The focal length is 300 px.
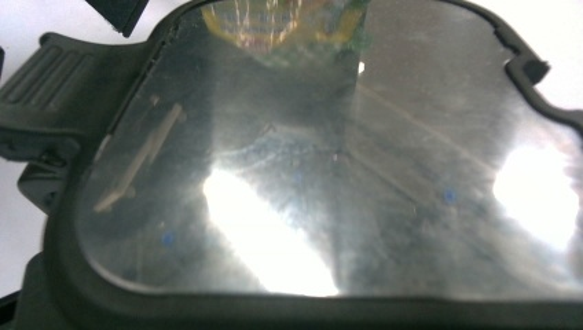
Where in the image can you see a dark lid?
[323,171]

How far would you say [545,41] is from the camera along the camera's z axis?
20.4 cm

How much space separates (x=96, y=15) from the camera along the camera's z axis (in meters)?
0.24

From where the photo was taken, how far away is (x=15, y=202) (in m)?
0.14

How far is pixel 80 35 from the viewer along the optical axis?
0.22m

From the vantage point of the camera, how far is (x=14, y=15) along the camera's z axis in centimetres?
23.9

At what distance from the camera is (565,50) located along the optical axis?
19.7 cm
